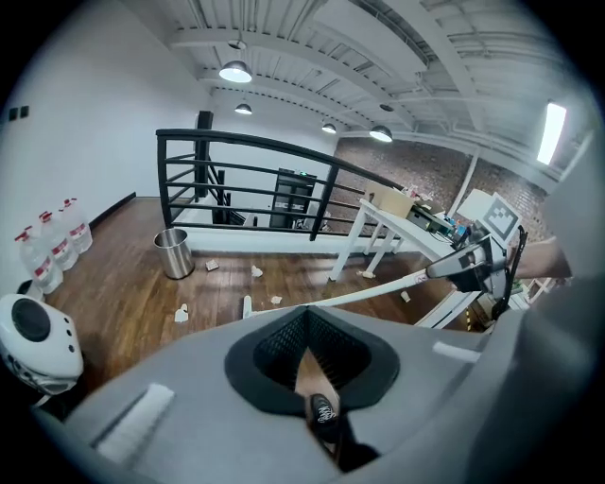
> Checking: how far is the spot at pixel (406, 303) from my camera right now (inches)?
47in
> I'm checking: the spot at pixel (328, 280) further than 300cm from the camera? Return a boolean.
False
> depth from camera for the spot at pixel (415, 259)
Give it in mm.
2184mm
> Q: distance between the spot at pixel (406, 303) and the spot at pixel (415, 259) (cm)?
141cm
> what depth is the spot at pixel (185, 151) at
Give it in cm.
319cm
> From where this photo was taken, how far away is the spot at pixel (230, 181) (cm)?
519cm
